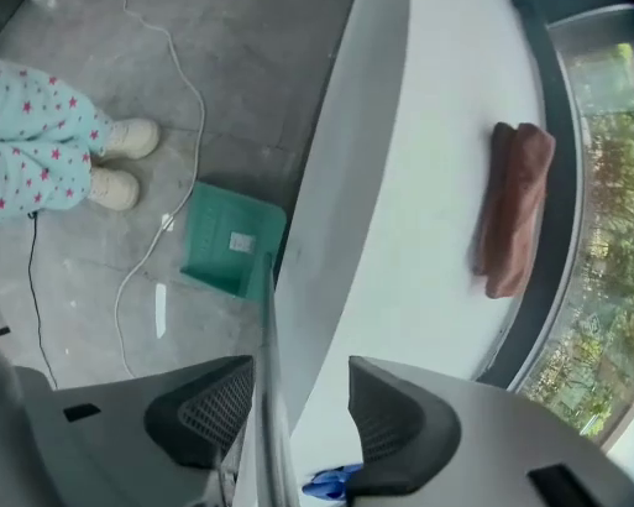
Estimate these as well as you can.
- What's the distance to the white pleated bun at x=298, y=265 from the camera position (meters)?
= No white pleated bun in this image
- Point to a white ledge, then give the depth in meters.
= x=436, y=162, 0.112 m
